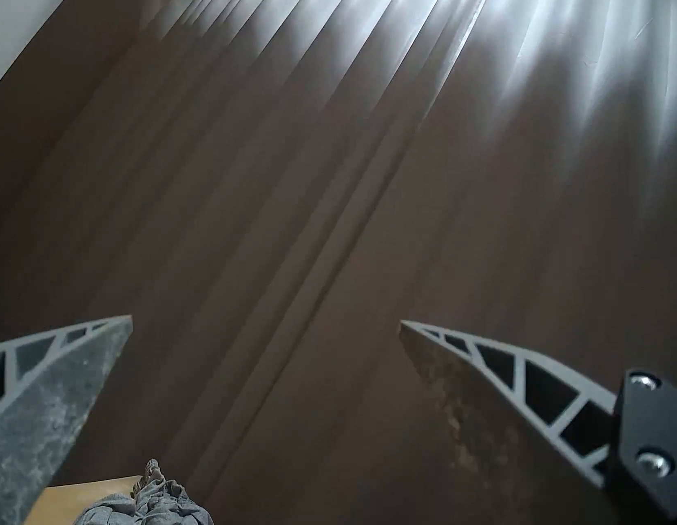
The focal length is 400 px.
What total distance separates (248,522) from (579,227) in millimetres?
1142

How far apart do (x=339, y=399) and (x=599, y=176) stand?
0.92 m

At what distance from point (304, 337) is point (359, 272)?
0.23 metres

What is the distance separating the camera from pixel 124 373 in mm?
1236

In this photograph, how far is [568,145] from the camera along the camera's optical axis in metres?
1.14

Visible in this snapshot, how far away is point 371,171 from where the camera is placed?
121.3 centimetres

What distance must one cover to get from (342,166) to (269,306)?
0.49m

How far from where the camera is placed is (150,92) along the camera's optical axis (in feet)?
5.70

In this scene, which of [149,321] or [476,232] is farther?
[149,321]

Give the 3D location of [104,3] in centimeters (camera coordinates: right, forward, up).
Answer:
(-125.3, 176.6, 141.4)

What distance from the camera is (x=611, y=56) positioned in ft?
3.88

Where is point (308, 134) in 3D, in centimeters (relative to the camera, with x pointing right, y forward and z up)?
(-9.3, 138.1, 45.2)

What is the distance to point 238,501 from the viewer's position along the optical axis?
3.317ft

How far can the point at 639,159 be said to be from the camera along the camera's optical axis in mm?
1069

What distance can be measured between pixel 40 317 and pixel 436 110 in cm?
170.4

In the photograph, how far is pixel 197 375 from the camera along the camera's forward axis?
1.18 meters

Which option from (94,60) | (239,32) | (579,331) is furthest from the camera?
(94,60)

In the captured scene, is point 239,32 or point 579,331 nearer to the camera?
point 579,331

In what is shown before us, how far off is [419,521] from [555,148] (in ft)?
3.38

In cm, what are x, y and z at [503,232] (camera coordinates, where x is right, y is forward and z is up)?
(44.2, 109.9, 7.4)

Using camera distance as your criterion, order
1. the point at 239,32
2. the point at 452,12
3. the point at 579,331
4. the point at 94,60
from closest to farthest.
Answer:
1. the point at 579,331
2. the point at 452,12
3. the point at 239,32
4. the point at 94,60

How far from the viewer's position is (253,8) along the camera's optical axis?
173.6cm

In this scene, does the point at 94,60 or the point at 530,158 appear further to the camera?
the point at 94,60
